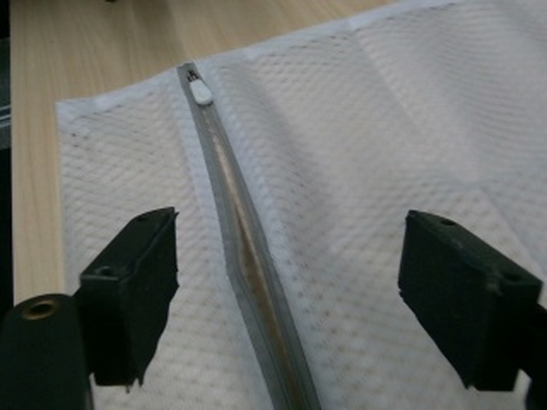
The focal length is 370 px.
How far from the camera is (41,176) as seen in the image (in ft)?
0.656

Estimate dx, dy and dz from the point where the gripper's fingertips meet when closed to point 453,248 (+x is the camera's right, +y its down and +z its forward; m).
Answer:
(0.037, 0.003, -0.030)

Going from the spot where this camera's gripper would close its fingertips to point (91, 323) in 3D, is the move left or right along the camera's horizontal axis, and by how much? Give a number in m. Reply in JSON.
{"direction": "left", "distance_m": 0.036}

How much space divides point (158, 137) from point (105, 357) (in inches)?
6.40

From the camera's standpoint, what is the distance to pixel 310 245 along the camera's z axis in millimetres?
172

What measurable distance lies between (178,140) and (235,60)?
0.070 metres

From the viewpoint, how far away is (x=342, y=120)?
0.689 ft

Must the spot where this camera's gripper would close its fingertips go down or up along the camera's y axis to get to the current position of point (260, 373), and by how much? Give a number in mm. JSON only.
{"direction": "down", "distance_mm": 61}

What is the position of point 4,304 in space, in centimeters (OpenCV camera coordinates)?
(-16.1, 6.0, 21.2)

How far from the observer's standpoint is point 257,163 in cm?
19.2

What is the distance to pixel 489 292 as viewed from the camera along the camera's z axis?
0.071m

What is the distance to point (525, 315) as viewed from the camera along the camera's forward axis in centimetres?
7.0

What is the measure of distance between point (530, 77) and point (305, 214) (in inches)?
6.25

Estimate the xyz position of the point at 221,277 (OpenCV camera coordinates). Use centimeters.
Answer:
(-2.4, 3.3, 16.6)

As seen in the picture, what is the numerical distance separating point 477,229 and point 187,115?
0.533ft

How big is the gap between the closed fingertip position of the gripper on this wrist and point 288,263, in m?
0.057

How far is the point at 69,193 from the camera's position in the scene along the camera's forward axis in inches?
7.64

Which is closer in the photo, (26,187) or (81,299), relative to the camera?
(81,299)

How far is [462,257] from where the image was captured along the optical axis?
79 mm

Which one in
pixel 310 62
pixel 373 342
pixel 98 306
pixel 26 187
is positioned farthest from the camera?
pixel 310 62

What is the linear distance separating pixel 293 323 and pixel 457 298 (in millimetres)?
88

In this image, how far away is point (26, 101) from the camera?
0.747 ft

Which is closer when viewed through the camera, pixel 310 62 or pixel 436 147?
pixel 436 147

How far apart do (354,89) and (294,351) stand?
14.9 centimetres

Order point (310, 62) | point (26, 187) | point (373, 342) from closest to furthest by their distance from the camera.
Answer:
point (373, 342) → point (26, 187) → point (310, 62)

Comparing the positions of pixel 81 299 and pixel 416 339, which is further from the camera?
pixel 416 339

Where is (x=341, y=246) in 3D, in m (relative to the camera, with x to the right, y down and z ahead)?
(0.031, 0.019, 0.174)
